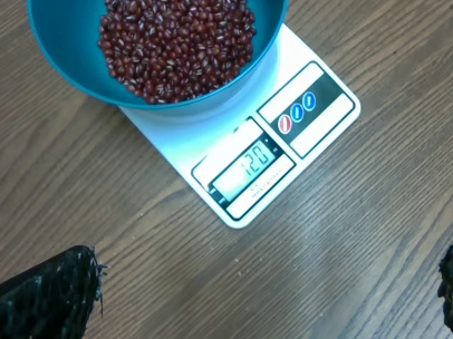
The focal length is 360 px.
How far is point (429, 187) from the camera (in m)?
0.314
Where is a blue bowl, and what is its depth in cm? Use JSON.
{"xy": [60, 6], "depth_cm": 25.3}
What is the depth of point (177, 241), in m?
0.298
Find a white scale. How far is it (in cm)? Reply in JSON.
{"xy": [276, 133], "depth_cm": 30.1}
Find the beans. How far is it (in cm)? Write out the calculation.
Location: (177, 34)
Edges: (100, 48), (253, 15)
Size in the image = sqrt((253 - 100)^2 + (48 - 15)^2) = 157 px
Real size: about 12.1 cm
Distance = focal length * real size / size in the image = 360 * 12.1 / 157 = 27.7 cm
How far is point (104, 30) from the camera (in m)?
0.283
